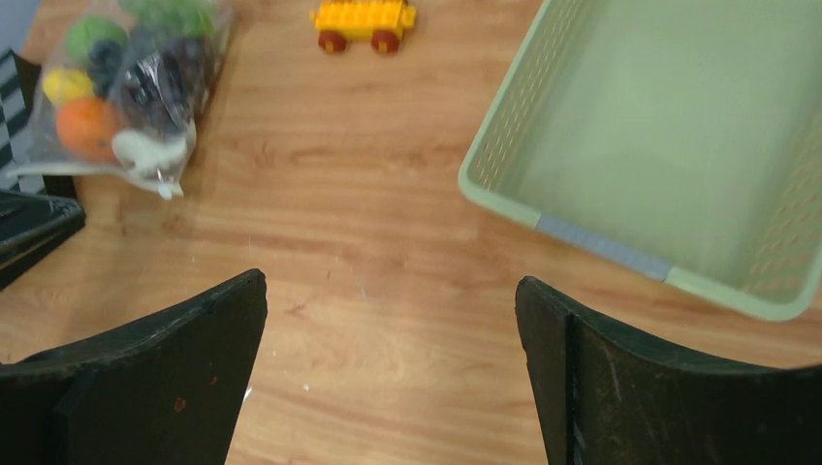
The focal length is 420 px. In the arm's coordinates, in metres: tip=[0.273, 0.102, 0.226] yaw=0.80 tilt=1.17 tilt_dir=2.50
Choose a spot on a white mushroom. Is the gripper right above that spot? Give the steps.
White mushroom: at (151, 151)
Where the gripper would land: (477, 318)
Gap right in the picture ≈ -0.345 m
Gap up in the picture ≈ 0.187 m
Picture right, in the arm's axes = (cos(yaw), sin(yaw)) = (cos(0.80), sin(0.80)) = (0.697, 0.717)
Picture up, in the arm's axes = (-sin(yaw), cos(yaw)) = (-0.717, 0.697)
Move = gap right × picture right + gap up × picture up = -0.345 × (0.697, 0.717) + 0.187 × (-0.717, 0.697) = (-0.375, -0.117) m
New position = tip + move = (0.273, 0.102) + (-0.375, -0.117) = (-0.102, -0.015) m
Distance to move = √((-0.375)² + (-0.117)²) = 0.393 m
Lined up (within 0.02 m)? 0.393 ≥ 0.02, so no
